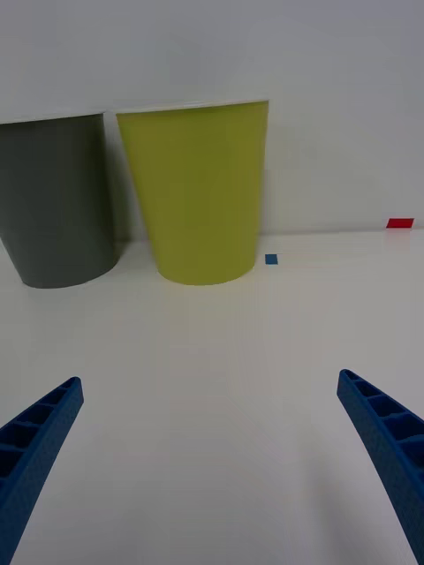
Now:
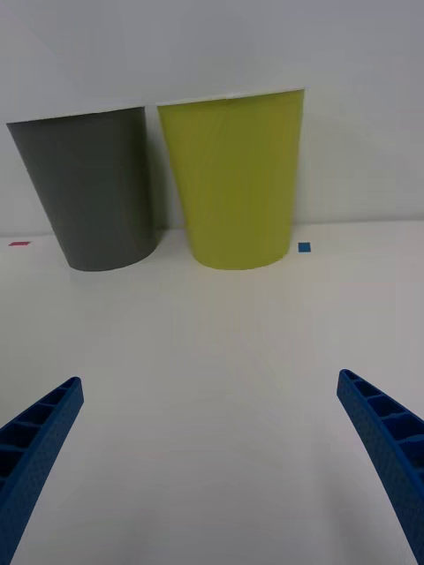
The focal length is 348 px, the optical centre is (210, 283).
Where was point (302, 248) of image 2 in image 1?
[269, 260]
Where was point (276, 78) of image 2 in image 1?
[240, 89]
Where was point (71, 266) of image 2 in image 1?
[25, 283]
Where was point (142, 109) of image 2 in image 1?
[101, 116]
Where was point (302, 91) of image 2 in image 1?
[266, 103]
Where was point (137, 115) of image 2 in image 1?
[96, 122]
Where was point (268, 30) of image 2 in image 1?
[230, 41]
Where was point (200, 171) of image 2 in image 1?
[164, 183]
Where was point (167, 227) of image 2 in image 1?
[128, 239]
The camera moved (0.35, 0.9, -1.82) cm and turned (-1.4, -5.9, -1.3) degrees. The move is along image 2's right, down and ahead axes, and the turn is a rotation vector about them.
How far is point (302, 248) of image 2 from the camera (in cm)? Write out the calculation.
Same point in image 1: (269, 260)
Lens distortion: small
Without the rotation = (269, 260) rotated by (1.4, 5.9, 1.3) degrees = (307, 253)
Shift in x = 307 - 302 = 5 px, too small to triangulate
Estimated depth ≈ 55.9 cm
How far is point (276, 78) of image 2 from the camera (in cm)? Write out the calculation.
Same point in image 1: (240, 89)
Lens distortion: small
Without the rotation = (240, 89) rotated by (1.4, 5.9, 1.3) degrees = (282, 76)
Shift in x = 282 - 276 = 6 px, too small to triangulate
Estimated depth ≈ 53.1 cm
